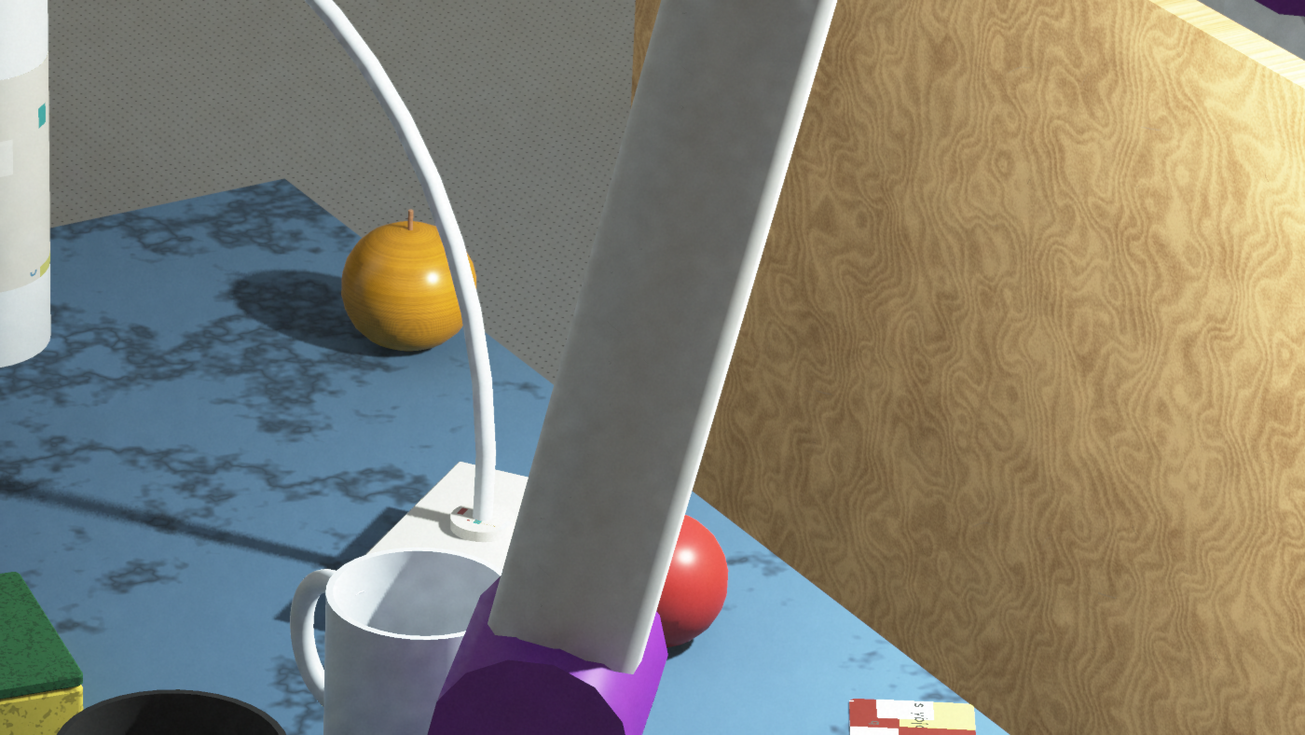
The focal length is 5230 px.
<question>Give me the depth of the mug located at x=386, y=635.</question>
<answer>approx. 2.11m</answer>
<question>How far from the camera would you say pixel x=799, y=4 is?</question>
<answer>approx. 1.83m</answer>
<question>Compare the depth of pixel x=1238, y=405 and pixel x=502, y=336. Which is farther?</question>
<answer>pixel x=502, y=336</answer>
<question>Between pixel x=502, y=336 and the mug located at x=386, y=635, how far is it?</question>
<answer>approx. 2.40m</answer>
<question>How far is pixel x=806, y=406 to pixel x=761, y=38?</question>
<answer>approx. 0.94m</answer>
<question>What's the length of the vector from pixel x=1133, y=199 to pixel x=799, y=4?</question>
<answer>approx. 0.67m</answer>
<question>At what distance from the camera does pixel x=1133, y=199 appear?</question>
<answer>approx. 2.47m</answer>
